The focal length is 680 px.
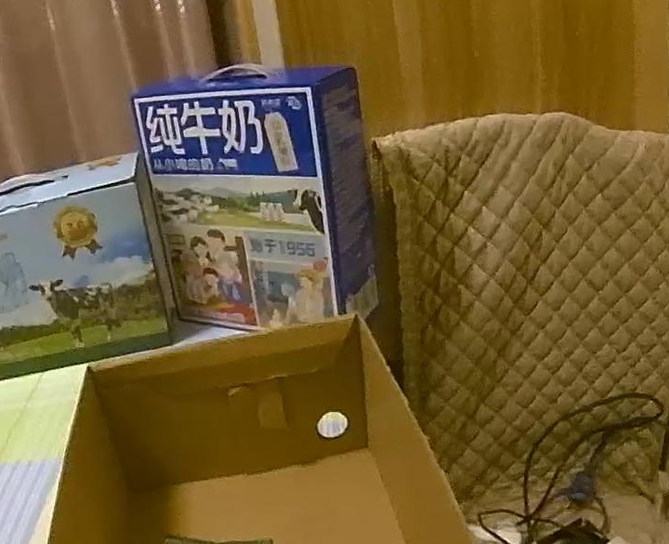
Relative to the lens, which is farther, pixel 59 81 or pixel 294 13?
pixel 59 81

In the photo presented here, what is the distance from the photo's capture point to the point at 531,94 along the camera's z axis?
31.79 inches

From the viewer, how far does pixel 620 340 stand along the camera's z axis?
862mm

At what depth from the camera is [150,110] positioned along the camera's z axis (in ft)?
2.32

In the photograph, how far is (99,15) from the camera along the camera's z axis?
1.44m

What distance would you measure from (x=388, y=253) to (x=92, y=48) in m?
1.03

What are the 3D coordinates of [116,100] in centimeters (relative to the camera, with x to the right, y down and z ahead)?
(-48.4, -40.9, 153.0)

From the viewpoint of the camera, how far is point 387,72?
77.7 cm

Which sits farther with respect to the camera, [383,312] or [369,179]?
[383,312]

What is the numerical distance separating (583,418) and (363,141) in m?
0.47

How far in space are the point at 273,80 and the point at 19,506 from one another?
45.5cm

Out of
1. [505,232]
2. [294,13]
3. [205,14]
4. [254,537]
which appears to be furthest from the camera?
[205,14]

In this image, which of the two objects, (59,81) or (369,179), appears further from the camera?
(59,81)

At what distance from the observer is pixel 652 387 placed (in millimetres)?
887

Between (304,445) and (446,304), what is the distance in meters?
0.32

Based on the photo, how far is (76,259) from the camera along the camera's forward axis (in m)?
0.70

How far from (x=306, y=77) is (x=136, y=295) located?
11.50 inches

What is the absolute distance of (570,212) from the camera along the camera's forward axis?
80.9cm

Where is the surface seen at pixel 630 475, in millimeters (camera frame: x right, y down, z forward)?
(436, 271, 918)

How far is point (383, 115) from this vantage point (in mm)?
795

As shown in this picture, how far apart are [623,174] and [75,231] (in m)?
0.63

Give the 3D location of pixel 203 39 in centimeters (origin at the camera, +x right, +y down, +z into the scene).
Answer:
(-26.6, -51.6, 145.5)

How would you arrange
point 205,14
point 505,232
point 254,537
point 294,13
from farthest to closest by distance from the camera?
point 205,14 → point 505,232 → point 294,13 → point 254,537
